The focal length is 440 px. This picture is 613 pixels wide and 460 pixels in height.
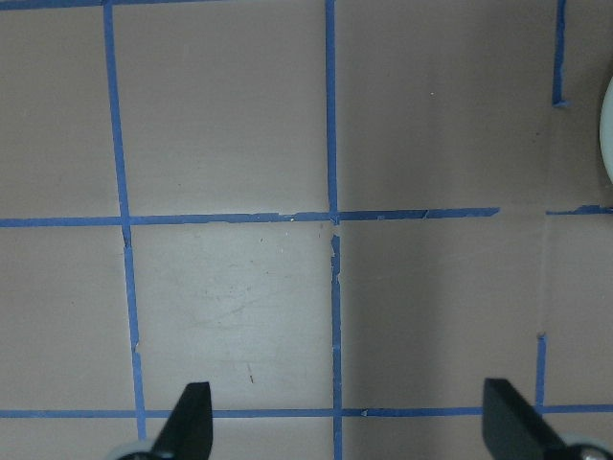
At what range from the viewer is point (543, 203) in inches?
19.52

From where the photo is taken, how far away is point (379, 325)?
20.49 inches

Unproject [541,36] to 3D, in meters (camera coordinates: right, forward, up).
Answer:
(0.247, 0.470, 0.207)

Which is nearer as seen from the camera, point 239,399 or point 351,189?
point 351,189

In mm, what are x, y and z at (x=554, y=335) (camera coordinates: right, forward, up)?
(286, 518, -122)

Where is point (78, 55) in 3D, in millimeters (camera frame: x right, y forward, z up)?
(-252, 483, 192)

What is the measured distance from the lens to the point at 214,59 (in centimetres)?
48.0

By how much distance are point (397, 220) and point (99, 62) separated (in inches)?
14.60

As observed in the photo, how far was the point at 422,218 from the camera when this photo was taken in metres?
0.501

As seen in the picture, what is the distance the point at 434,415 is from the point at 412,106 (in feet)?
1.192

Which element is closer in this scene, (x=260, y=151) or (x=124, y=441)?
(x=260, y=151)

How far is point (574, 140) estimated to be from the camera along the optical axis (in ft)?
1.591

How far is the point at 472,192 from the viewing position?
496mm

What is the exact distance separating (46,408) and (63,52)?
42.2cm

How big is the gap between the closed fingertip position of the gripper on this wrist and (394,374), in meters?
0.395

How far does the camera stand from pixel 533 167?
49.0 centimetres

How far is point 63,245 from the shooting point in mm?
514

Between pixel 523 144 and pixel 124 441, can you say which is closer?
pixel 523 144

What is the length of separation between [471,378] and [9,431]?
0.574 m

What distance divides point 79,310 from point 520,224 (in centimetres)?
52.0

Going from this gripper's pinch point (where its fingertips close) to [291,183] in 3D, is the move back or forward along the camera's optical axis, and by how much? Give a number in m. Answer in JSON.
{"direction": "forward", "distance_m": 0.338}

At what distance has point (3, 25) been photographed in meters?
0.479

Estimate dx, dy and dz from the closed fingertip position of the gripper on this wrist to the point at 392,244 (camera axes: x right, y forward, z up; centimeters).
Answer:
(8.2, 34.6, 4.3)

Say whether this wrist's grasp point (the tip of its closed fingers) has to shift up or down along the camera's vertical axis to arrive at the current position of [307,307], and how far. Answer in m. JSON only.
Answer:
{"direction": "down", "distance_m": 0.031}

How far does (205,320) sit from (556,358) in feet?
1.363
